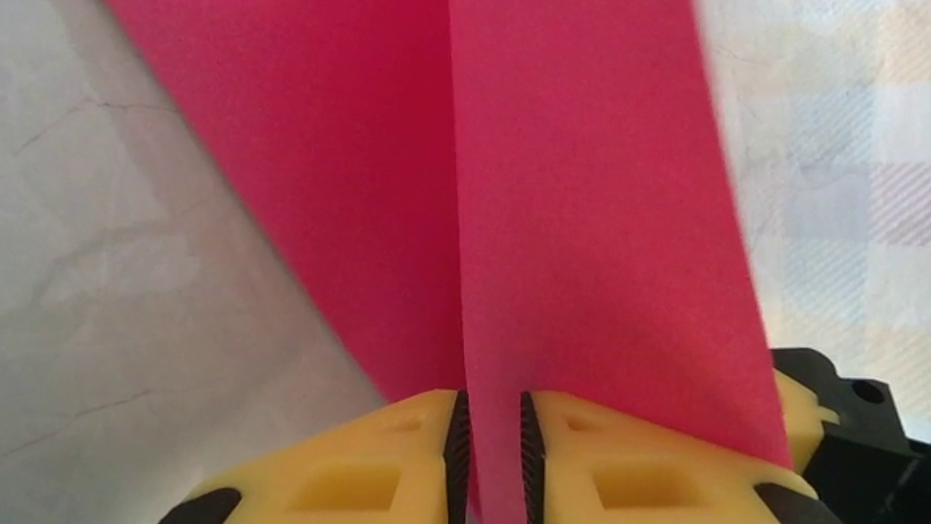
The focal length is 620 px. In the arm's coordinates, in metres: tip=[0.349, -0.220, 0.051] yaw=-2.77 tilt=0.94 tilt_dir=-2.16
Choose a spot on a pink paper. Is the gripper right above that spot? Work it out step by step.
Pink paper: at (609, 295)
Spot straight below the gripper: (482, 417)
Offset right in the picture ≈ 0.002 m
Offset up in the picture ≈ 0.021 m
Picture right, in the arm's axes = (cos(yaw), sin(yaw)) = (cos(-2.77), sin(-2.77)) = (-0.932, -0.363)
Picture up, in the arm's axes = (-sin(yaw), cos(yaw)) = (0.363, -0.932)
Move = offset right × picture right + offset up × picture up = 0.002 × (-0.932, -0.363) + 0.021 × (0.363, -0.932) = (0.006, -0.020) m
New position = tip + move = (0.349, -0.220) + (0.006, -0.020) = (0.355, -0.240) m
Distance to move = √(0.006² + (-0.020)²) = 0.021 m
Lined up (within 0.02 m)? 0.021 ≥ 0.02, so no
